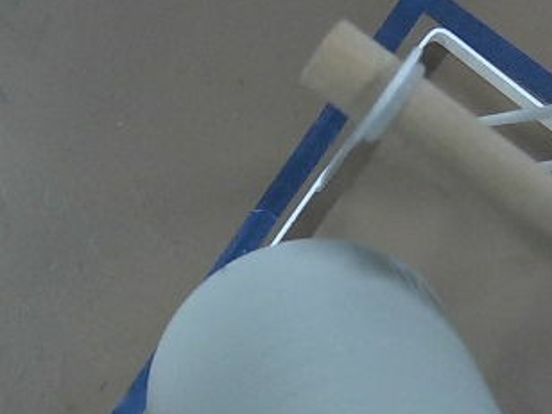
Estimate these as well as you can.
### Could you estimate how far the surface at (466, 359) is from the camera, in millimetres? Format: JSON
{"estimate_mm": 154}

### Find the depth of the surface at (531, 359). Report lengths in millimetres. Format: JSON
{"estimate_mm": 310}

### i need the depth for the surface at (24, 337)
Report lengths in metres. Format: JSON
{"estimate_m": 0.316}

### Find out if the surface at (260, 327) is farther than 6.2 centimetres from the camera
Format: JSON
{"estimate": true}

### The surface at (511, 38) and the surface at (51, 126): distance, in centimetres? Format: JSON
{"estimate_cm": 17.7}

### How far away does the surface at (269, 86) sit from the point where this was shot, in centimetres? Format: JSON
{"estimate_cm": 31.8}

